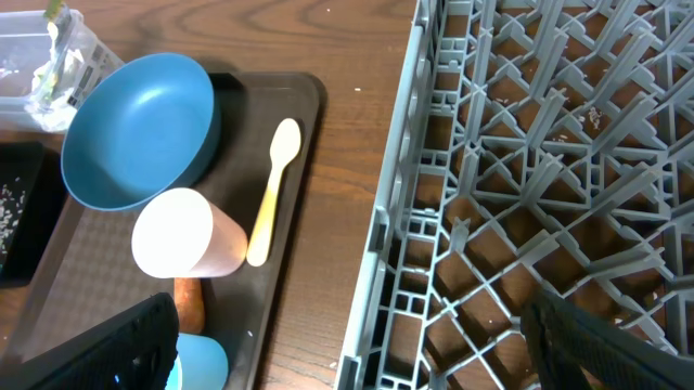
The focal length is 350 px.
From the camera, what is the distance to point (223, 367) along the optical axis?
32.1 centimetres

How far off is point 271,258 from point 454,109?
23.3 cm

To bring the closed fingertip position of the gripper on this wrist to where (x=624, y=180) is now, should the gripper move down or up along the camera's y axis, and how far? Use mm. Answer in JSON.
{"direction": "up", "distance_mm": 44}

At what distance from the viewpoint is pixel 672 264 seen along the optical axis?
0.852 feet

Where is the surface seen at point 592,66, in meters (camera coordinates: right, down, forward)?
(0.235, -0.120, 0.329)

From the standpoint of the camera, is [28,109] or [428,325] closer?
[428,325]

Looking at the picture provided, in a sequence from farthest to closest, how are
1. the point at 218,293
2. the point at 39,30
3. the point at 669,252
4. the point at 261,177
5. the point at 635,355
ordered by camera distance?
1. the point at 39,30
2. the point at 261,177
3. the point at 218,293
4. the point at 669,252
5. the point at 635,355

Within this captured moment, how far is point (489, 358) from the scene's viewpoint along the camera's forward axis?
0.279 metres

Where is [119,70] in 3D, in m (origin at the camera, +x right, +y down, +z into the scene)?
(-0.279, -0.153, 0.434)

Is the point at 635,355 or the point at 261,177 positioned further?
the point at 261,177

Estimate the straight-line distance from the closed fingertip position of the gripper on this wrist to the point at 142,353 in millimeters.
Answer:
48

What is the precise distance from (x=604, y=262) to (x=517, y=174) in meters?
0.096

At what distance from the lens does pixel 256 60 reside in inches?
17.87

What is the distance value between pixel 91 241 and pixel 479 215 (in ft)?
1.424

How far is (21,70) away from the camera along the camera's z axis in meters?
0.567

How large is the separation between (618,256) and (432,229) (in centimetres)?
13.4

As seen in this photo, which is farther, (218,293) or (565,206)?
(218,293)

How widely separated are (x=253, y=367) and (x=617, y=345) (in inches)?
12.28

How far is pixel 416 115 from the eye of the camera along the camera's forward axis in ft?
1.009

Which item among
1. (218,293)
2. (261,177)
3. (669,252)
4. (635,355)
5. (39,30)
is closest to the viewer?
(635,355)

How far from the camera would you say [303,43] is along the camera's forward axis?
444mm

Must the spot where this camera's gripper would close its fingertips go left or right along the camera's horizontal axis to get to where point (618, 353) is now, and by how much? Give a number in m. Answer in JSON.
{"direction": "right", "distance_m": 0.050}

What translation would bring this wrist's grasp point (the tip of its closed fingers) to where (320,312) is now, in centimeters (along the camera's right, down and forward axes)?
(-2.1, 7.5, 23.0)

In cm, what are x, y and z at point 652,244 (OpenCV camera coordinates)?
(23.7, 3.9, 26.7)

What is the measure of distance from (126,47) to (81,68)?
0.395 ft

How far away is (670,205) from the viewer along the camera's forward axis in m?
0.273

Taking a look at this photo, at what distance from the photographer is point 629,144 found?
0.295 metres
